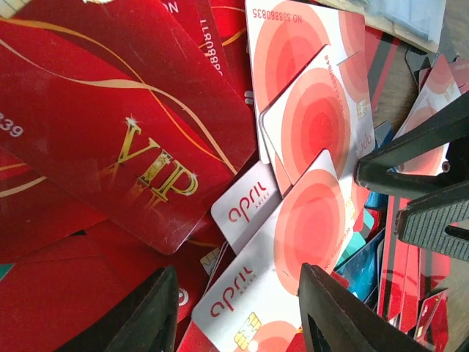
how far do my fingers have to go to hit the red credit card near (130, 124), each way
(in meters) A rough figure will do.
left: 0.03 metres, up: 0.05 metres, forward: 0.01 metres
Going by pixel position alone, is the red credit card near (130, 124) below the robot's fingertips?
no
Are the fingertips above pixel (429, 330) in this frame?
yes
